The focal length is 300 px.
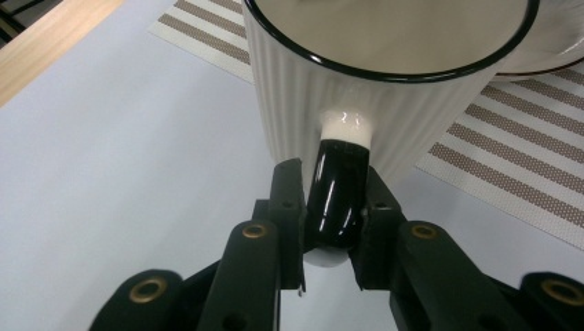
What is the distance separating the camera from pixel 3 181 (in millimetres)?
227

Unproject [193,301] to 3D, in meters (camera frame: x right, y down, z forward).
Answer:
(-0.020, 0.028, 0.061)

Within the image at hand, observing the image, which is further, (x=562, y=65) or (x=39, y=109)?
(x=39, y=109)

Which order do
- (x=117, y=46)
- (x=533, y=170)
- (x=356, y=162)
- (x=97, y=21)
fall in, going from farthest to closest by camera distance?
(x=97, y=21) > (x=117, y=46) > (x=533, y=170) > (x=356, y=162)

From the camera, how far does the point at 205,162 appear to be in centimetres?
22.4

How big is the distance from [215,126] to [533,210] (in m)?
0.232

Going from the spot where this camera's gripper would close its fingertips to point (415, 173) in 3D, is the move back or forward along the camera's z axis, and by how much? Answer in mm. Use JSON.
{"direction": "forward", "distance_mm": 97}

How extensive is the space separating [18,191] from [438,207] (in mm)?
305

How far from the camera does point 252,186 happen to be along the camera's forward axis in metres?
0.214

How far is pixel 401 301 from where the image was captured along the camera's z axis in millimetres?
68

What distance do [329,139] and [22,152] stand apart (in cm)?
27.7

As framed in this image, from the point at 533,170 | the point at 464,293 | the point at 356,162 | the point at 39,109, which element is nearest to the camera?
the point at 464,293

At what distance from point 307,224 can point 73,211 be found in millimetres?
217

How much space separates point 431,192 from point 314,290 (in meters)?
0.103

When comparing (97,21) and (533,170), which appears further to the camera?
(97,21)

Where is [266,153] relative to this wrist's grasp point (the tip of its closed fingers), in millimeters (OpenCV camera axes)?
(-29, -16, 110)

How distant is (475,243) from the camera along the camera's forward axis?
19.1 centimetres

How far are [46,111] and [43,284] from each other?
0.471ft

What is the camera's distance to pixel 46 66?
295mm

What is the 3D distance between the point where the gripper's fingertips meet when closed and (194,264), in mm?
124

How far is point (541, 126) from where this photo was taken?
8.65 inches

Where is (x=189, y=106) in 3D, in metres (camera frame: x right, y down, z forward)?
(-0.084, -0.048, 0.245)

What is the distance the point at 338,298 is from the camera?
0.601ft

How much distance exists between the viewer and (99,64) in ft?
0.881

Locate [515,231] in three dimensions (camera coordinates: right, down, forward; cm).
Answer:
(14.5, 4.2, 19.2)

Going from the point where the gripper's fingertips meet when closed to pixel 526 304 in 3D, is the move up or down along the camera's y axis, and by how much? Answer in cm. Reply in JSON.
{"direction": "down", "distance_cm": 1.8}

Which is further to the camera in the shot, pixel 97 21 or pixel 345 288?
pixel 97 21
